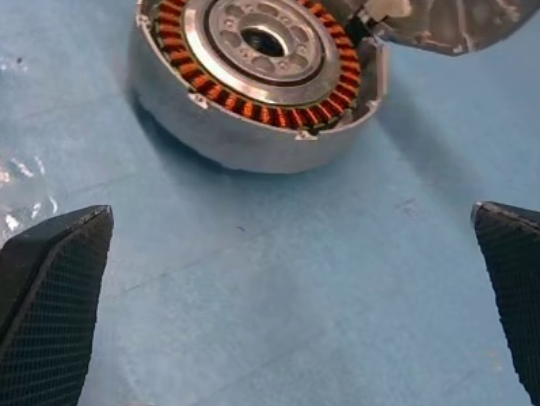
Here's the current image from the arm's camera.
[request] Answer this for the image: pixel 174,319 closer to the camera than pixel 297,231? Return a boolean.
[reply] True
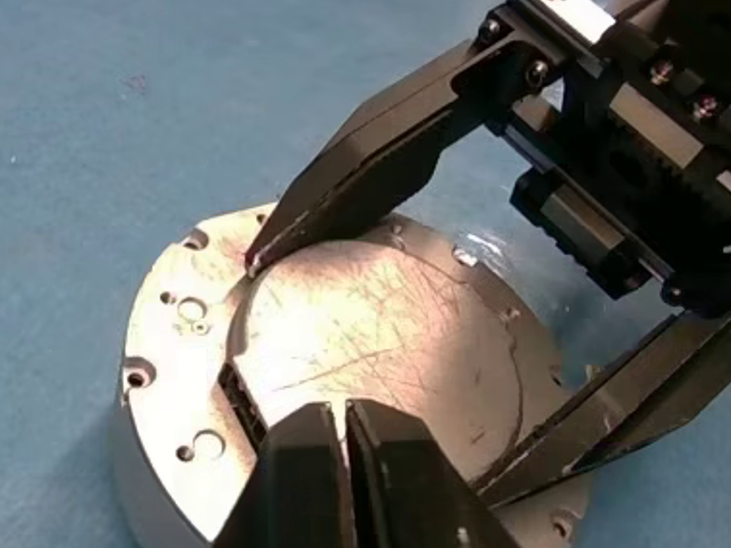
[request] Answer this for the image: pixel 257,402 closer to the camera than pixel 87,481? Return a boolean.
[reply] True
